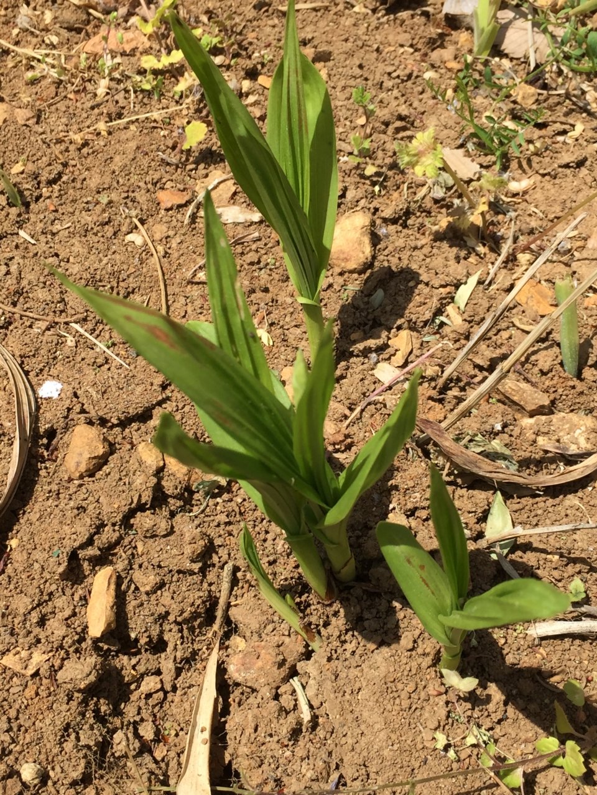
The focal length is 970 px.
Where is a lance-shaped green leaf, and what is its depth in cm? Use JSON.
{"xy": [254, 164], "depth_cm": 39.4}
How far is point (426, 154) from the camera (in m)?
0.472
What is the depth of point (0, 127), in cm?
56.1
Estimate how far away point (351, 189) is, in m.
0.518
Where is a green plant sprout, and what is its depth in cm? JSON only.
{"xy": [257, 412], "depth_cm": 33.7}
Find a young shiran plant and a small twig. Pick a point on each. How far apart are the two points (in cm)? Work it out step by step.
Young shiran plant: at (453, 581), depth ≈ 36.4 cm
Small twig: at (506, 304), depth ≈ 45.2 cm
Gap across the image ≈ 11.9 cm
Depth gap = 45.2 - 36.4 = 8.8 cm
Distance = √(gap across the image² + depth gap²) = √(11.9² + 8.8²) = 14.8 cm
